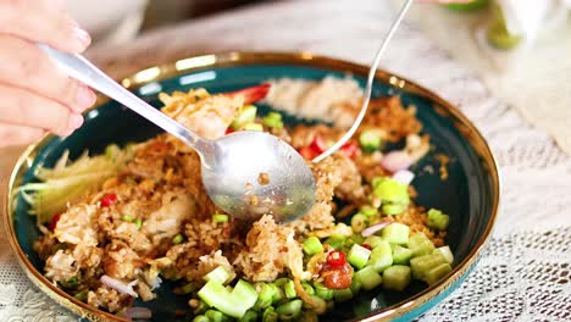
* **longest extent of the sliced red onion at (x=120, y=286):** 2 centimetres
